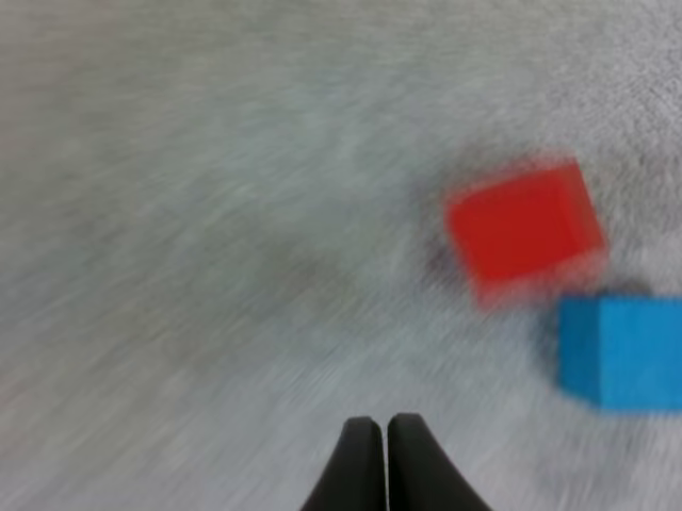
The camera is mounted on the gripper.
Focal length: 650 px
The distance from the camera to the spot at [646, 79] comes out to 24.5 cm.
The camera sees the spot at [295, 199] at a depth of 24.1 cm.
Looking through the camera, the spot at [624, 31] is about 24.3 cm away.
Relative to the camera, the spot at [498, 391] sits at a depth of 24.8 cm.
